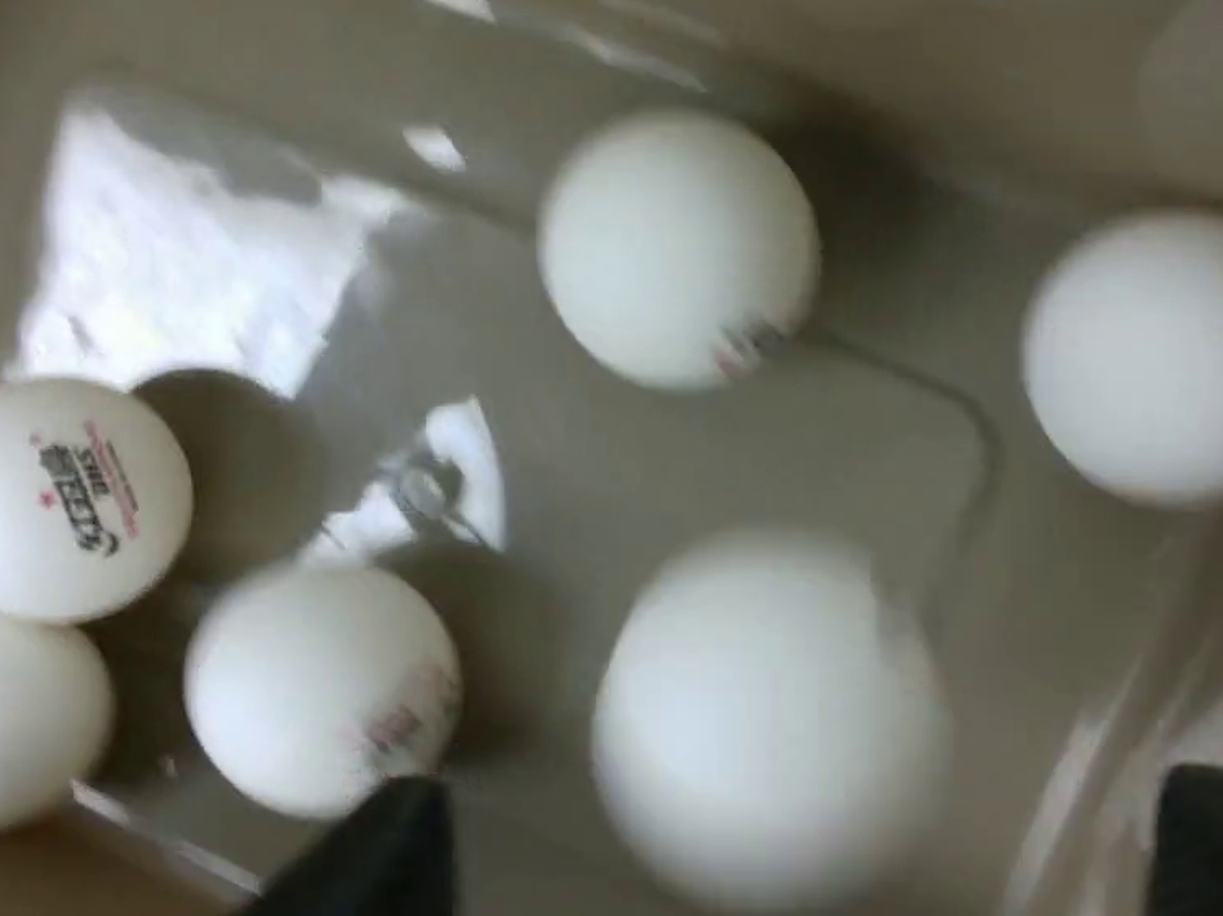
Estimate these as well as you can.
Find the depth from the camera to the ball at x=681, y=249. 20.1 centimetres
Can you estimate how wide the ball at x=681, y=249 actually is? 3.9 centimetres
